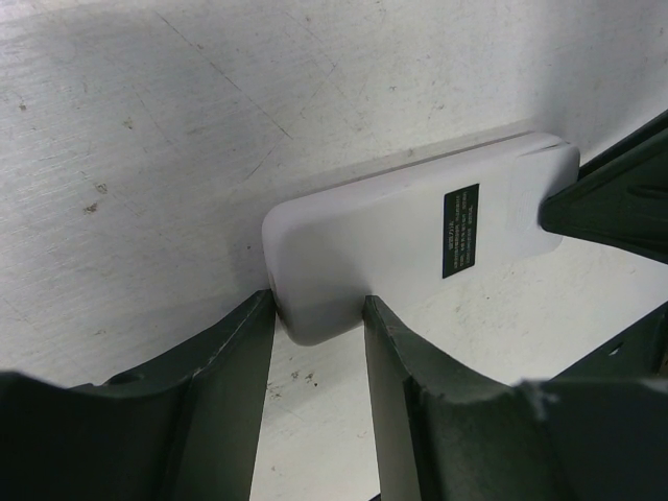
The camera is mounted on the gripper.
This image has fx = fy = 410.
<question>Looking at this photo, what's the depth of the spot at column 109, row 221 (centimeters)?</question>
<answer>11.7</answer>
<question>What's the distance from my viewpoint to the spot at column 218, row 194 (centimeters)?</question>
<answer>12.8</answer>
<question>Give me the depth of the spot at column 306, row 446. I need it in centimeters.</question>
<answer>19.4</answer>
